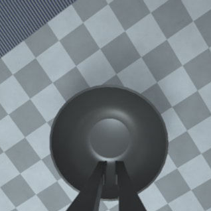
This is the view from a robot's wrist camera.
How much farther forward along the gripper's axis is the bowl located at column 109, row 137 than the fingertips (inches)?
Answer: 4.5 in
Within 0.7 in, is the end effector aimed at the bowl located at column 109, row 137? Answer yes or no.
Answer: yes
